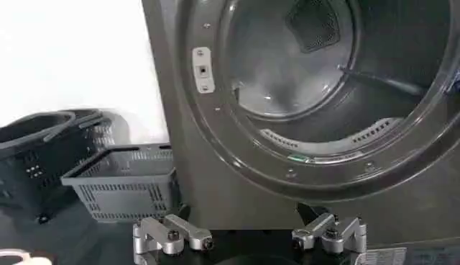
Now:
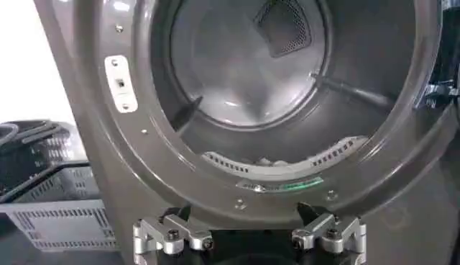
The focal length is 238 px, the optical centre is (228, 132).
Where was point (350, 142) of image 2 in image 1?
[386, 123]
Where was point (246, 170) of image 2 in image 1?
[296, 145]
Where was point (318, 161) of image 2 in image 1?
[358, 139]
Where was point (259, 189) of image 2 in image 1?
[307, 160]
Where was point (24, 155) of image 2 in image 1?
[79, 139]
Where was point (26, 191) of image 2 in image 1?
[84, 169]
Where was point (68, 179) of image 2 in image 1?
[115, 161]
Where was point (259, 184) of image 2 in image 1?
[308, 156]
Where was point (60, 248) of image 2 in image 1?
[114, 219]
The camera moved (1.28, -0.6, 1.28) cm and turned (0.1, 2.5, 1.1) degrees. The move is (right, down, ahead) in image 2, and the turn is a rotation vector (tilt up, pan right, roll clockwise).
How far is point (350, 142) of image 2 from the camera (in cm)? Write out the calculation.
Match in image 1: (386, 123)
Lens distortion: small
Without the rotation = (386, 123) rotated by (-0.1, -2.5, -1.1) degrees = (371, 121)
Shift in x = 371 − 350 = 21 px
Pixels from centre = 371 − 228 = 143 px
Depth = (focal length × move right − pixels from centre × move ahead) / shift = (238 × 1.28 − 143 × 1.28) / 21 = (304.64 − 183.04) / 21 = 121.6 / 21 = 5.8 cm
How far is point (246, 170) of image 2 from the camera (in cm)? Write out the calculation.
Match in image 1: (296, 145)
Lens distortion: small
Without the rotation = (296, 145) rotated by (-0.1, -2.5, -1.1) degrees = (285, 144)
Shift in x = 285 − 246 = 39 px
Pixels from centre = 285 − 228 = 57 px
Depth = (focal length × move right − pixels from centre × move ahead) / shift = (238 × 1.28 − 57 × 1.28) / 39 = (304.64 − 72.96) / 39 = 231.68 / 39 = 5.9 cm
